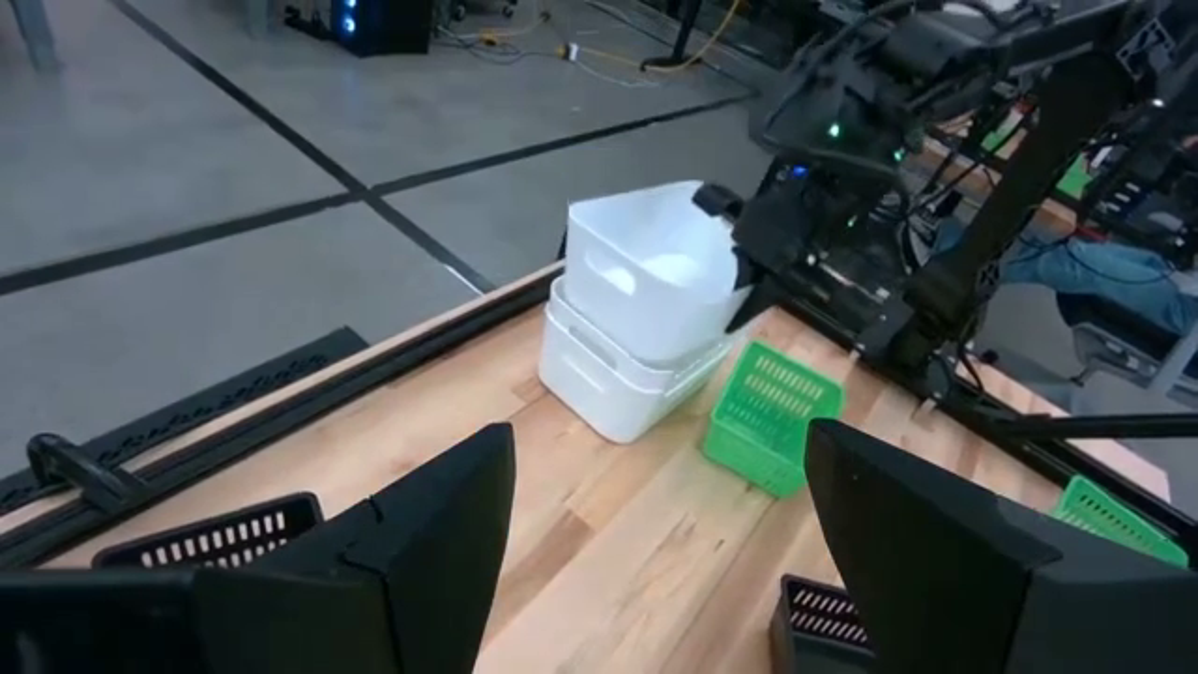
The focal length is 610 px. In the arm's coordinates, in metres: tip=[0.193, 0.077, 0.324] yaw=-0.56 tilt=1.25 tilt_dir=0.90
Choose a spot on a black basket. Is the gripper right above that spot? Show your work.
Black basket: at (231, 540)
Spot straight below the gripper: below the image
Error right in the image: about -0.155 m
Error up in the image: about 0.139 m
Image right, in the arm's axes = (cos(yaw), sin(yaw)) = (cos(-0.56), sin(-0.56)) = (0.847, -0.531)
Image up, in the arm's axes = (-sin(yaw), cos(yaw)) = (0.531, 0.847)
Move = error right * image right + error up * image up = -0.155 * (0.847, -0.531) + 0.139 * (0.531, 0.847) = (-0.057, 0.200) m
New position = tip + move = (0.193, 0.077) + (-0.057, 0.200) = (0.136, 0.277) m
Distance to move = sqrt((-0.057)^2 + 0.200^2) = 0.208 m
Lined up (within 0.02 m)? 0.208 >= 0.02, so no
